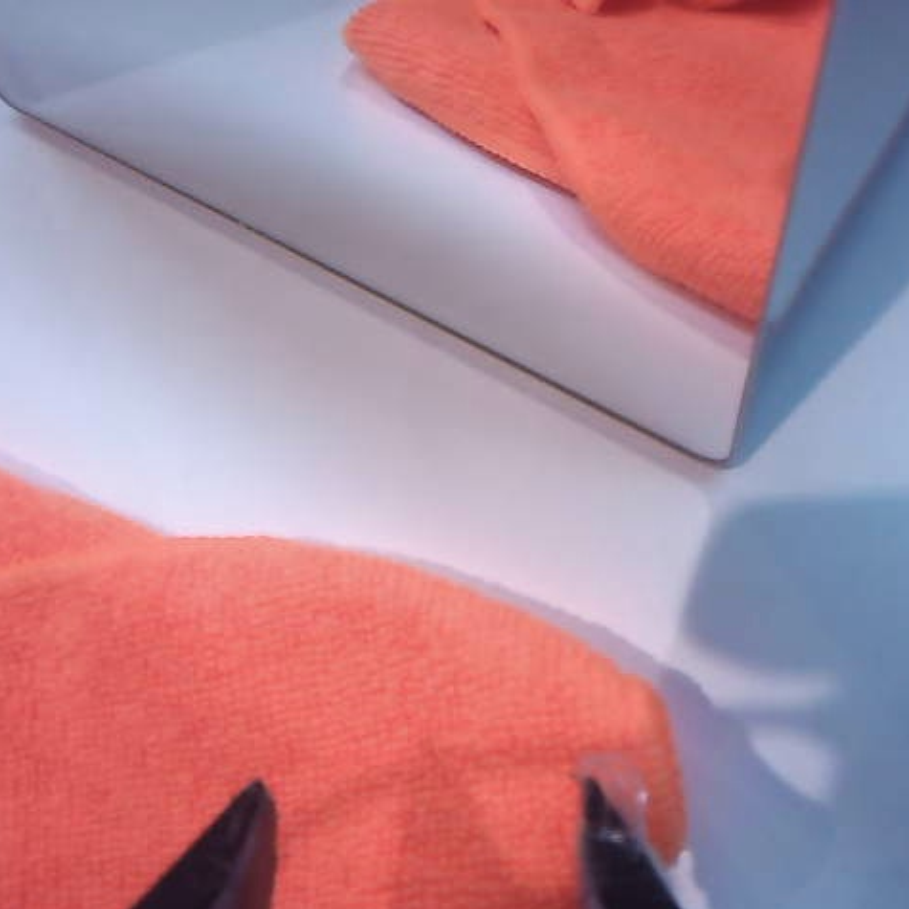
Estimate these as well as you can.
Give me the range from the camera to the cloth itself @ (102, 674). I need it in m.
Answer: Approximately 0.152 m.
The cloth itself @ (102, 674) sideways from the fingers: how far? I need it in m.
Answer: 0.063 m left.
